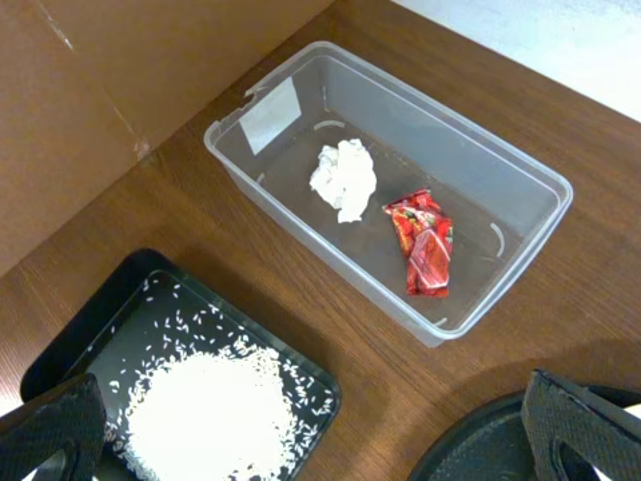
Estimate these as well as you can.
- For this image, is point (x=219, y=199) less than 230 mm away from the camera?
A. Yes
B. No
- B.
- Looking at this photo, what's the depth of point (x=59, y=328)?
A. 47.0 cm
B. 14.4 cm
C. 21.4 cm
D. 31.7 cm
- A.
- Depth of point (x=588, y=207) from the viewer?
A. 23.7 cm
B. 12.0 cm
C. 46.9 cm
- C.
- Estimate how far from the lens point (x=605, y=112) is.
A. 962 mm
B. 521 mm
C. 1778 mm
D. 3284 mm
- B.
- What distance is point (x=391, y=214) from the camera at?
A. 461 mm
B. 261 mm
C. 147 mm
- A.
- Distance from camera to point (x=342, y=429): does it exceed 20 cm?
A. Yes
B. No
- A.
